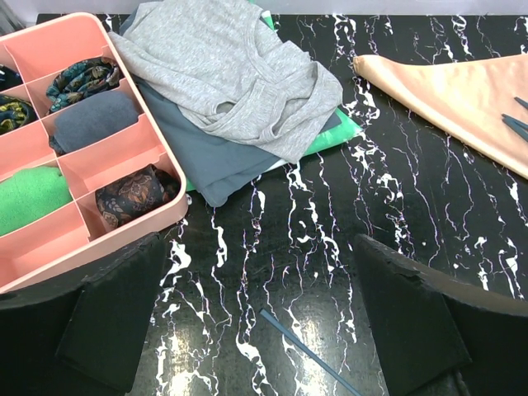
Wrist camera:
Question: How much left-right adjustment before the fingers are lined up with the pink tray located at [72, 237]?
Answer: From here, 24.0 cm left.

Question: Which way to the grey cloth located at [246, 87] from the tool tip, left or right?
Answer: Left for the grey cloth located at [246, 87].

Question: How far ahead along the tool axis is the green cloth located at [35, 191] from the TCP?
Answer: It's 14.2 cm.

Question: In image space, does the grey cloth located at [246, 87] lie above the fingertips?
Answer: Yes.

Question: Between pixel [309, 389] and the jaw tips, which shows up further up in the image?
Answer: In the image, the jaw tips appear further up.

